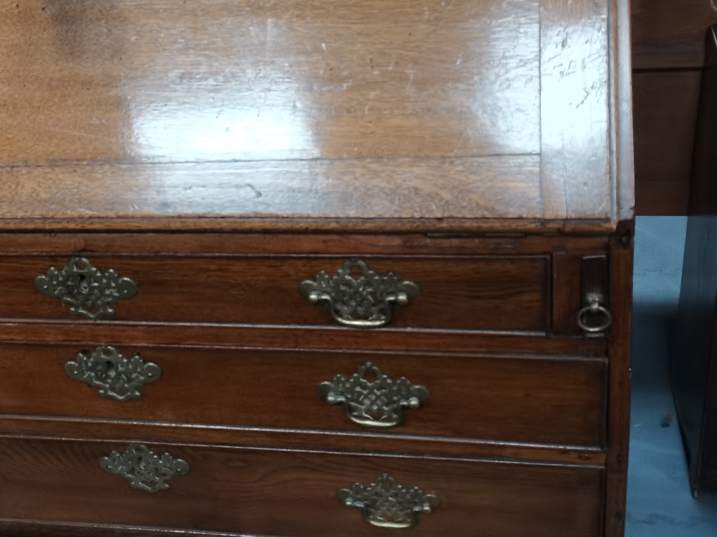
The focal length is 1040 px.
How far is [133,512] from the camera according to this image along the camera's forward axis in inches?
55.3

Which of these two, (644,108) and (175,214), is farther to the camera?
(644,108)

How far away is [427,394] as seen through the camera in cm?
119

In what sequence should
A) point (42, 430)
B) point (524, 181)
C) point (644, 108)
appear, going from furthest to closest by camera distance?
1. point (644, 108)
2. point (42, 430)
3. point (524, 181)

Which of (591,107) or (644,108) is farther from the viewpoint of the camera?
(644,108)

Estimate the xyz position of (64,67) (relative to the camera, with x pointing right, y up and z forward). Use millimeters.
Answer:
(-325, 223, 1109)

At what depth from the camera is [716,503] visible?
6.18 ft

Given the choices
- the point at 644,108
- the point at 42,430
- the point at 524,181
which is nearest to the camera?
the point at 524,181

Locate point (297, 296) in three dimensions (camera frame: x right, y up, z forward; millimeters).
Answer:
(-65, -30, 1107)

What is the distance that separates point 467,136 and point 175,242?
0.31 meters

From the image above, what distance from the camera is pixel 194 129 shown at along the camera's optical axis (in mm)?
1070

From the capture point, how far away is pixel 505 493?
1281mm

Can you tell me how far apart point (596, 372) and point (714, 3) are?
91 centimetres

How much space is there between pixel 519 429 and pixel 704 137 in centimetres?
80

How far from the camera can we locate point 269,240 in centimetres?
105

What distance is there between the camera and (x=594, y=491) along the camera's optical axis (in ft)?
4.13

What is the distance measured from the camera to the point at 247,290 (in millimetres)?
1107

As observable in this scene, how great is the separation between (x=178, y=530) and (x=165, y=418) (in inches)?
9.0

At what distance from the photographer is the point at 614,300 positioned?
106cm

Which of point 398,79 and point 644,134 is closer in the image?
point 398,79

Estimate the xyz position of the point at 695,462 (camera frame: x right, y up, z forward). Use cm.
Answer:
(56, -33, 188)

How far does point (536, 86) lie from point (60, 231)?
508mm

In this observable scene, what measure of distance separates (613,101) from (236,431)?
59cm
